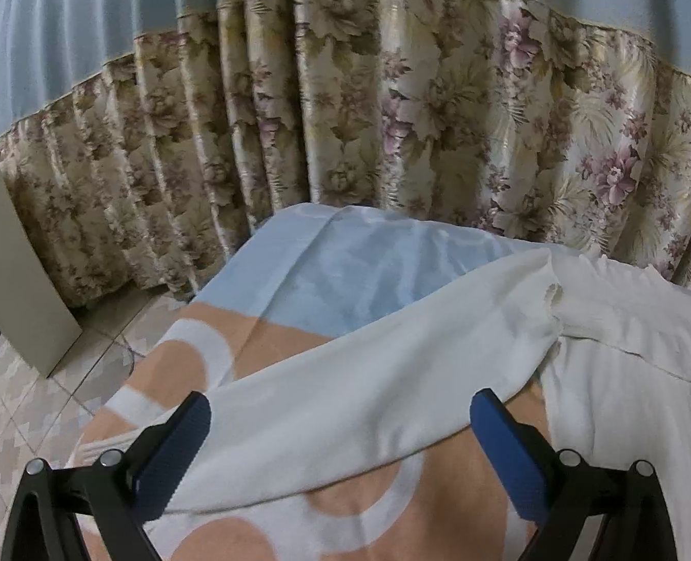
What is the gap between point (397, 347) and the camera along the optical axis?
250mm

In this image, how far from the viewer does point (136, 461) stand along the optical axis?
0.194ft

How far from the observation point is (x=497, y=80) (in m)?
0.442

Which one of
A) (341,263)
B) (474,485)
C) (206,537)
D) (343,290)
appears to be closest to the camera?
(206,537)

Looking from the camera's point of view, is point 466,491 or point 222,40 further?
point 222,40

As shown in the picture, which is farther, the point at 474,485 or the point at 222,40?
the point at 222,40

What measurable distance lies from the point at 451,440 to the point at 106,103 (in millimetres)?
1212

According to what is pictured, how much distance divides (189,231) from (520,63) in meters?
0.876

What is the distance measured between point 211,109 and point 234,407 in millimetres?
622

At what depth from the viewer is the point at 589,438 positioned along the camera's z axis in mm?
165

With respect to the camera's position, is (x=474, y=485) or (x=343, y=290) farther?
(x=343, y=290)

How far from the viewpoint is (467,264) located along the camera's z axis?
347mm

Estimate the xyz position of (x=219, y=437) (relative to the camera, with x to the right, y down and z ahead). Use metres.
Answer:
(-0.089, 0.110, 0.190)

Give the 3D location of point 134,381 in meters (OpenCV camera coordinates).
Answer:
(-0.181, 0.084, 0.216)

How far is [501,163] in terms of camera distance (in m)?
0.512

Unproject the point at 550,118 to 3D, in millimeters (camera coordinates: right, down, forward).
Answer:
(397, -321, 458)

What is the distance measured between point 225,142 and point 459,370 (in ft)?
2.132

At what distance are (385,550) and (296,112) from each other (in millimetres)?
666

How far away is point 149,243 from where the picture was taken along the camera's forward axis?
3.071ft

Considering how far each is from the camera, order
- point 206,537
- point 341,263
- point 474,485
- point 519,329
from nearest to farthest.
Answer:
point 206,537, point 474,485, point 519,329, point 341,263

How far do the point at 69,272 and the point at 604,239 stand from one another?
5.825 ft

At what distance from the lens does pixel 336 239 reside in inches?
14.89

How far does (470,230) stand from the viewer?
0.405 metres
